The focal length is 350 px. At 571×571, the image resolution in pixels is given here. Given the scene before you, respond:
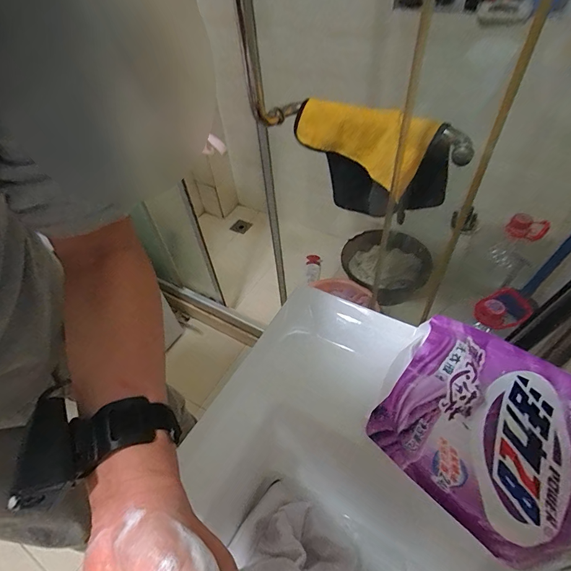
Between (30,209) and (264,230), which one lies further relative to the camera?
(264,230)

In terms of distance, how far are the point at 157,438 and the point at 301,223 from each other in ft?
5.423

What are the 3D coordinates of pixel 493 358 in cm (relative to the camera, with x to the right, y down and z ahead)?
(24.6, 8.6, 41.7)

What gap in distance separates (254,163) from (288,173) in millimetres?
300

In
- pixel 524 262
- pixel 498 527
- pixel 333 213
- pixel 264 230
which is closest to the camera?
pixel 498 527

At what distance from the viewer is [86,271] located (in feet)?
1.059

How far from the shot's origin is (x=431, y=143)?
63.4cm

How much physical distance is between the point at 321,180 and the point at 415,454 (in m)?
1.534

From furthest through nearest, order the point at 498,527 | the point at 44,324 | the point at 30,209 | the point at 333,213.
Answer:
the point at 333,213, the point at 44,324, the point at 498,527, the point at 30,209

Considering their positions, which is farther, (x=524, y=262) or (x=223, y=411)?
(x=524, y=262)

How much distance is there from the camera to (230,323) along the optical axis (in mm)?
1451

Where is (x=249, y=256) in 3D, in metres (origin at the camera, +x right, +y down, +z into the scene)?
(-0.204, -0.168, 2.015)

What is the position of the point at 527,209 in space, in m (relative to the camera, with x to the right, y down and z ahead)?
(0.803, -0.252, 1.169)

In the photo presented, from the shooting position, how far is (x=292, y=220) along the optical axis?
1.864m

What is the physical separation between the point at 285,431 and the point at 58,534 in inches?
21.04

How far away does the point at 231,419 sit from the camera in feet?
1.634

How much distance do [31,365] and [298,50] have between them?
1.418 m

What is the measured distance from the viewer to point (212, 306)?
1.471 m

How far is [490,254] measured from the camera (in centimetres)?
126.0

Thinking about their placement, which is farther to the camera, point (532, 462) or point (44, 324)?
point (44, 324)

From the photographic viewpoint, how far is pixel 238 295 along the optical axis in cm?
201.4

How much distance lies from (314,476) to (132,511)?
29.4 centimetres

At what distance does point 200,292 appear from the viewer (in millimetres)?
1489
